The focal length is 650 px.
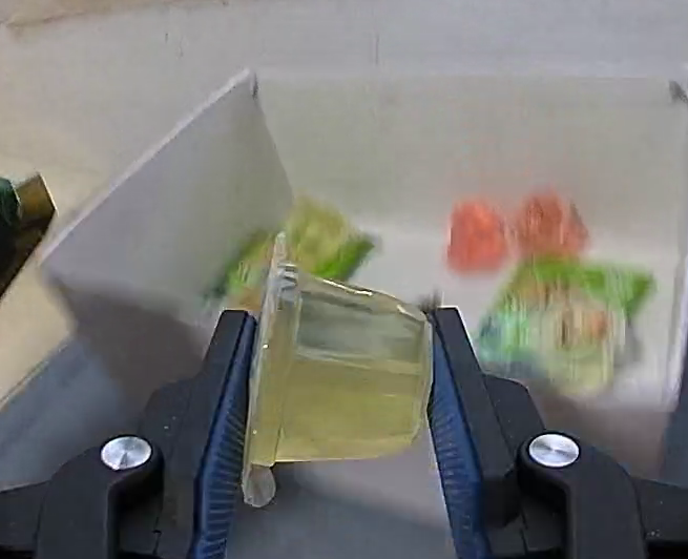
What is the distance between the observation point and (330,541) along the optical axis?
0.929 feet

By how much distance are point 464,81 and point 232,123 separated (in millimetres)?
157

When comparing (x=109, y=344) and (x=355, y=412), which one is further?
(x=109, y=344)

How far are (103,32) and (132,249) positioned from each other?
1.546 feet

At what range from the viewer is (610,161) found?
1.100 feet

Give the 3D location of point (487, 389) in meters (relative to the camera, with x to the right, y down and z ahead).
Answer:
(0.022, 0.018, 0.100)

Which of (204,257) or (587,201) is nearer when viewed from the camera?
(587,201)

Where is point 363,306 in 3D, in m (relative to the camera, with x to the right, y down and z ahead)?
(0.003, 0.005, 0.114)

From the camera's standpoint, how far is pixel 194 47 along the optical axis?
0.64 m

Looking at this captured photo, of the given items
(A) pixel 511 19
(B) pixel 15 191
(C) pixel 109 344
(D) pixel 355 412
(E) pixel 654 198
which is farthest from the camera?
(A) pixel 511 19

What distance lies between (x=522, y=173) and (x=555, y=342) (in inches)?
4.26

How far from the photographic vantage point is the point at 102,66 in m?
0.74

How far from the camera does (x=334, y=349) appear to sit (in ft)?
0.36

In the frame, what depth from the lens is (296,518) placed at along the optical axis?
0.972ft

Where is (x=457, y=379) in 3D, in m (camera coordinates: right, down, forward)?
(0.018, 0.016, 0.099)

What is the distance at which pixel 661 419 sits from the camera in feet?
0.55

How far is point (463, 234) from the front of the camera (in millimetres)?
390

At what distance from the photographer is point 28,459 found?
354 millimetres

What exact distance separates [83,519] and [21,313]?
3.163 feet

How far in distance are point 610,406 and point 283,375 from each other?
109 mm

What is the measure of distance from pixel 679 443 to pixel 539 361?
0.08 meters

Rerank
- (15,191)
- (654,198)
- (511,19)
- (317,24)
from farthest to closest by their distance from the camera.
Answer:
(317,24)
(511,19)
(654,198)
(15,191)

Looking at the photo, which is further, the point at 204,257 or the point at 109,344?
the point at 204,257
